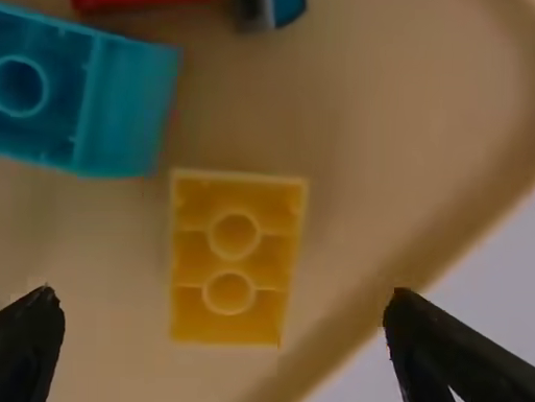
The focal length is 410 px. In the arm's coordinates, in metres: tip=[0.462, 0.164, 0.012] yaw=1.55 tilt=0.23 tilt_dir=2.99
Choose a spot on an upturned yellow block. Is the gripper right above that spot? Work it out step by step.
Upturned yellow block: at (234, 259)
Spot straight below the gripper: (220, 291)
Offset right in the image ≈ 0.004 m
Offset up in the image ≈ 0.009 m
Image right, in the arm's axes = (cos(yaw), sin(yaw)) = (cos(1.55), sin(1.55)) = (0.021, 1.000)
Image up, in the arm's axes = (-sin(yaw), cos(yaw)) = (-1.000, 0.021)
Move = offset right × image right + offset up × image up = 0.004 × (0.021, 1.000) + 0.009 × (-1.000, 0.021) = (-0.009, 0.004) m
New position = tip + move = (0.462, 0.164) + (-0.009, 0.004) = (0.453, 0.168) m
Length of the move = √((-0.009)² + 0.004²) = 0.010 m
Lined up (within 0.02 m)? 0.010 < 0.02, so yes
